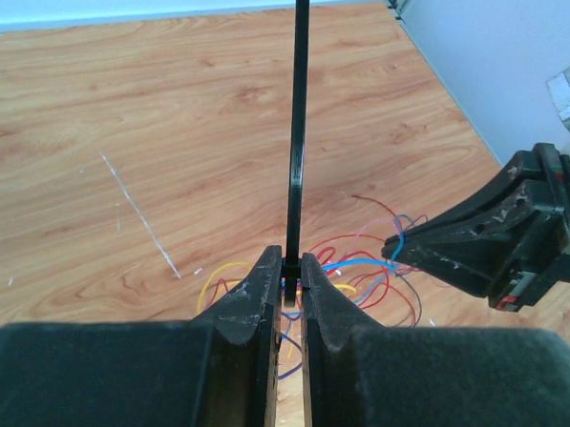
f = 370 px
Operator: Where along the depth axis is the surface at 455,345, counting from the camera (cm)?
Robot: 3.2 centimetres
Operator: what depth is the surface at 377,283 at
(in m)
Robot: 0.452 metres
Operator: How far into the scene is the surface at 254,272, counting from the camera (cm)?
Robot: 11.6 centimetres
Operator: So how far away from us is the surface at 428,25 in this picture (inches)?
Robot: 28.5 inches
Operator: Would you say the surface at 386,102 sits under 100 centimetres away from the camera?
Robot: yes
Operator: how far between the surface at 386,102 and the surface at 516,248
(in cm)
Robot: 41.7 centimetres
